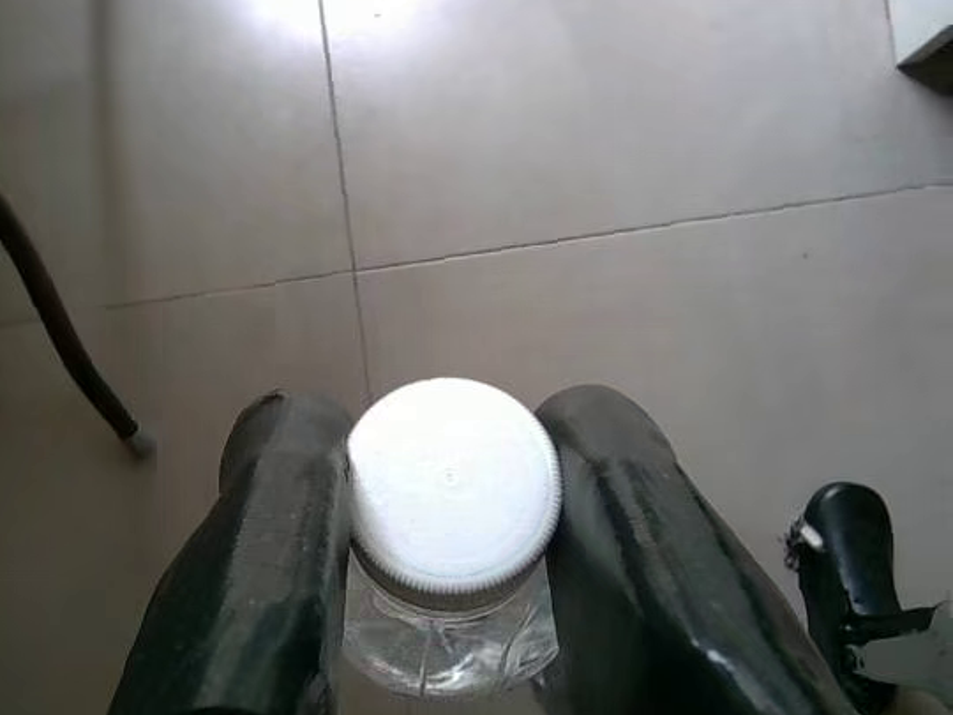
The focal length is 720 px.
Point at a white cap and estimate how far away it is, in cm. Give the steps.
Position in the image: (456, 491)
Endpoints: (446, 377), (464, 594)
Size in pixels = sqrt((464 - 446)**2 + (594 - 377)**2) = 218 px
Physical size ~ 2.8 cm
Depth = focal length * physical size / size in pixels = 720 * 2.8 / 218 = 9.2 cm
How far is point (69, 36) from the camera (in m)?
0.738
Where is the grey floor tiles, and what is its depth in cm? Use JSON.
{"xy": [565, 127], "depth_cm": 67.6}
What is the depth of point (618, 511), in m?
0.070
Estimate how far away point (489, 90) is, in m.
0.685
